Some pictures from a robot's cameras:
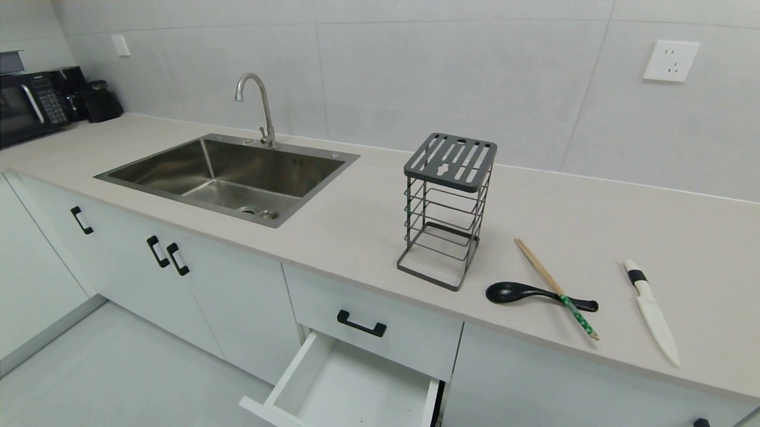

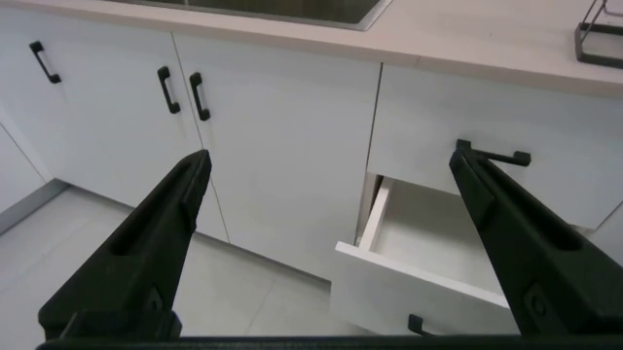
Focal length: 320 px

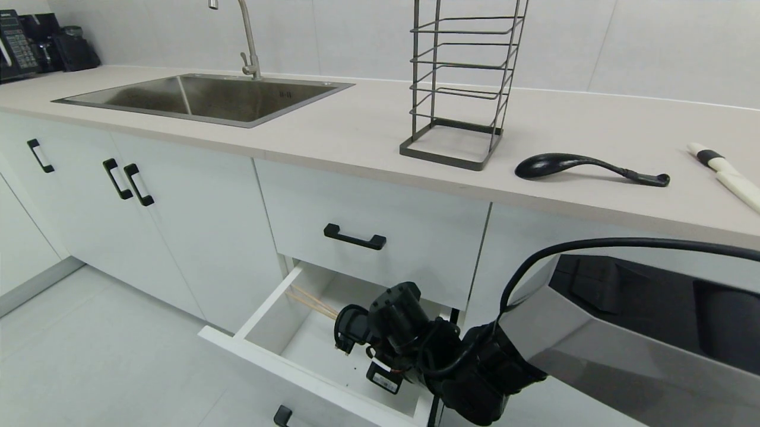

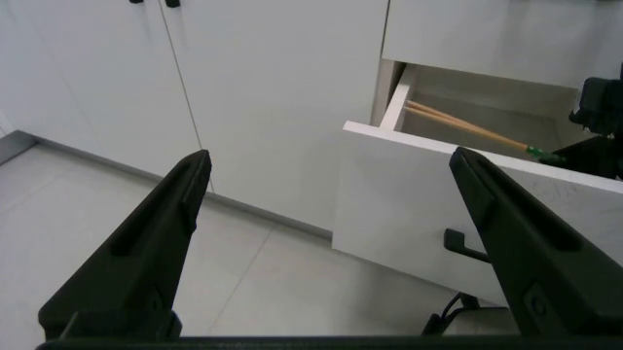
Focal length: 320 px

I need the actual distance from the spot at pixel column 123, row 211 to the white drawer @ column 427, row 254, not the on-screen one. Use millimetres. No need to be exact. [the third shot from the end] about 1061 millimeters
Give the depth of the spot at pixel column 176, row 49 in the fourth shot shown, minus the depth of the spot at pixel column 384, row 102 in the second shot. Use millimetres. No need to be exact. 80 millimeters
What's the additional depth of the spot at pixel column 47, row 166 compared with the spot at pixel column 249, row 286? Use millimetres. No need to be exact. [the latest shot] about 269 millimeters
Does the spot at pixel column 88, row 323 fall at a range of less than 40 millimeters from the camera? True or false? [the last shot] false
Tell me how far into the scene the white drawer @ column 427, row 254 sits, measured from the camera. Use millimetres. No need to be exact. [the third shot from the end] about 670 millimeters
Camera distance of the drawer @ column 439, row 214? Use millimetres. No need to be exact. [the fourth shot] about 352 millimeters
